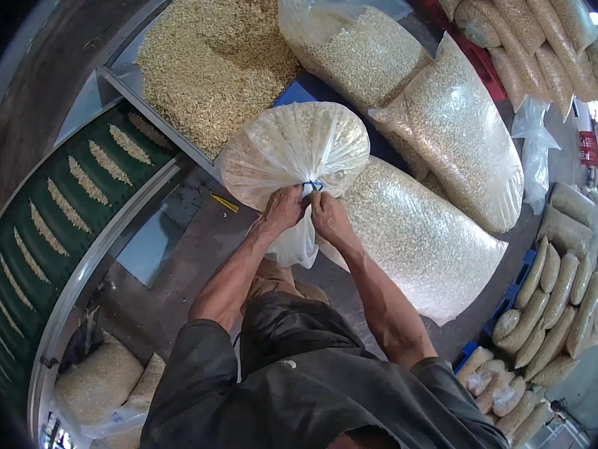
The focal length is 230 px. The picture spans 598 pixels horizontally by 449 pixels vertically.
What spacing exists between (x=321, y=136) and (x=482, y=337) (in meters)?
2.720

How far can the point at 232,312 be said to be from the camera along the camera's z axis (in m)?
0.382

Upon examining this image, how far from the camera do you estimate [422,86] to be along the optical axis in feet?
2.081

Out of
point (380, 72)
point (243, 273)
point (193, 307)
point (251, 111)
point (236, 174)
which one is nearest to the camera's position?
point (193, 307)

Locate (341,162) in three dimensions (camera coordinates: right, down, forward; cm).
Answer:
(11.0, -16.5, 58.8)

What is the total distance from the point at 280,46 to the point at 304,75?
0.992 ft

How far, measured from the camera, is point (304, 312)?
51.8 cm

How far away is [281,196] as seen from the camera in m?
0.479

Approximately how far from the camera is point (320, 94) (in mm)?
970

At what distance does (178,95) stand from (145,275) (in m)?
1.105

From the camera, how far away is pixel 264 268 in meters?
0.681

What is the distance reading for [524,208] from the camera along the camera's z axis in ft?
4.740

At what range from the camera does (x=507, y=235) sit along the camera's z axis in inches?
59.72

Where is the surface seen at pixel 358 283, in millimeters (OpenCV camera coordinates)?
(107, 106, 397)

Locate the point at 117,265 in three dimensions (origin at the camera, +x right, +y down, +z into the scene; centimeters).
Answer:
(-119.6, 26.4, 114.7)

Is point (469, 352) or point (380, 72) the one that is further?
point (469, 352)

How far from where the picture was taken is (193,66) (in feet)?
3.482

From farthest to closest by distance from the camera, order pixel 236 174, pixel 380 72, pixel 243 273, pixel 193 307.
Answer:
pixel 380 72 → pixel 236 174 → pixel 243 273 → pixel 193 307

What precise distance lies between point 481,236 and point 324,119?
0.839 metres

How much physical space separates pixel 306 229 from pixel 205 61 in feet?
4.389

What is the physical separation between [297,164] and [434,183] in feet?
2.621

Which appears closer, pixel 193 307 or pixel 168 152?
pixel 193 307

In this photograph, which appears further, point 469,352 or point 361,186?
point 469,352
